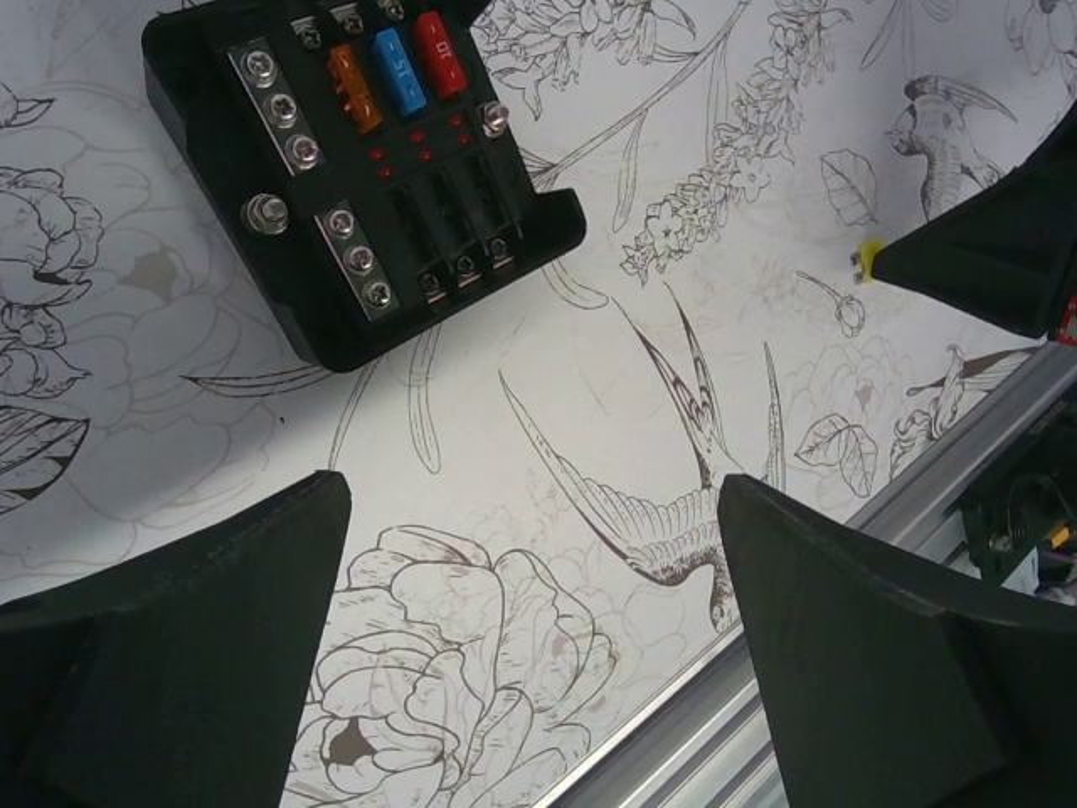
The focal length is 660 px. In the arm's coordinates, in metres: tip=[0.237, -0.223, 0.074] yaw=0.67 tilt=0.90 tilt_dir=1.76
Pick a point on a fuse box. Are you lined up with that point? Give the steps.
Fuse box: at (342, 130)
Going straight down, the gripper lands at: (408, 442)
Error right in the image ≈ -0.025 m
Error up in the image ≈ 0.086 m
Image right, in the arm's axes = (cos(yaw), sin(yaw)) = (cos(0.67), sin(0.67)) = (0.784, 0.621)
Image up, in the arm's axes = (-sin(yaw), cos(yaw)) = (-0.621, 0.784)
Move = error right * image right + error up * image up = -0.025 * (0.784, 0.621) + 0.086 * (-0.621, 0.784) = (-0.073, 0.052) m
New position = tip + move = (0.237, -0.223) + (-0.073, 0.052) = (0.164, -0.171) m
Distance to move = sqrt((-0.073)^2 + 0.052^2) = 0.090 m
Lined up (within 0.02 m)? 0.090 >= 0.02, so no
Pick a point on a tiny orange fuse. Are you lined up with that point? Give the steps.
Tiny orange fuse: at (345, 74)
Going straight down, the gripper lands at: (408, 442)
Error right in the image ≈ -0.025 m
Error up in the image ≈ 0.097 m
Image right, in the arm's axes = (cos(yaw), sin(yaw)) = (cos(0.67), sin(0.67)) = (0.784, 0.621)
Image up, in the arm's axes = (-sin(yaw), cos(yaw)) = (-0.621, 0.784)
Move = error right * image right + error up * image up = -0.025 * (0.784, 0.621) + 0.097 * (-0.621, 0.784) = (-0.080, 0.061) m
New position = tip + move = (0.237, -0.223) + (-0.080, 0.061) = (0.157, -0.162) m
Distance to move = sqrt((-0.080)^2 + 0.061^2) = 0.101 m
Lined up (within 0.02 m)? 0.101 >= 0.02, so no
